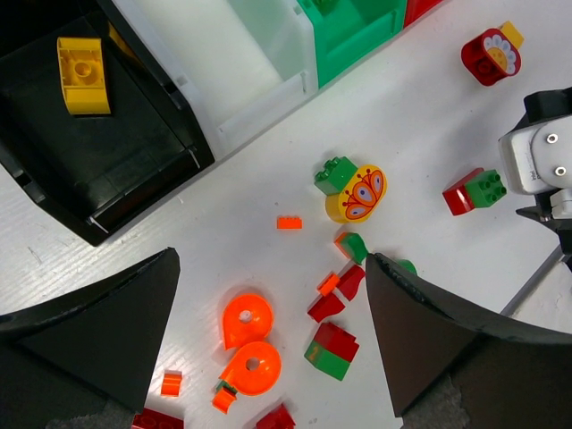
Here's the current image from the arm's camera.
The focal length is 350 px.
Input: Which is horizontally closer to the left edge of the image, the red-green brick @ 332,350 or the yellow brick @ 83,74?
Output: the yellow brick
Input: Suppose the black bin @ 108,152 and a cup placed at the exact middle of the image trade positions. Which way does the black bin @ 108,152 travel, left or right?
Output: right
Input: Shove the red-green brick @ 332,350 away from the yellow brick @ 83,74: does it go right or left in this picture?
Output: right
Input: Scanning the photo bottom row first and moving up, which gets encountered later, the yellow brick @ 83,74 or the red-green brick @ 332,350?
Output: the yellow brick
